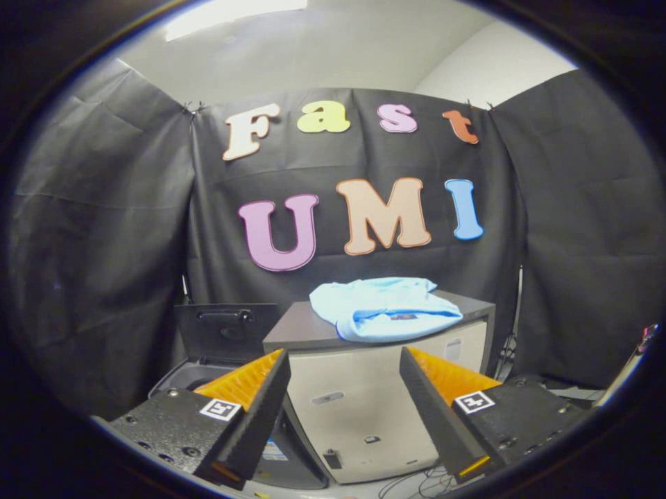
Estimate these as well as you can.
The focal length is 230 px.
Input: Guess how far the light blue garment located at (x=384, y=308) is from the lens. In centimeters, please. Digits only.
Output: 31.8
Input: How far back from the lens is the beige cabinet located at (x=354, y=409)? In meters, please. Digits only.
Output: 0.286
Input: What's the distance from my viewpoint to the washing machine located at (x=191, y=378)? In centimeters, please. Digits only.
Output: 46.6
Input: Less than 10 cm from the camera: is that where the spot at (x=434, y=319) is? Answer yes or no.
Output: no
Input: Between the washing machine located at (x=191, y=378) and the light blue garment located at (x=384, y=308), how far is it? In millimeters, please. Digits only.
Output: 618
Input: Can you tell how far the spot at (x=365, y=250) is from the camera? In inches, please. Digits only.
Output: 30.5
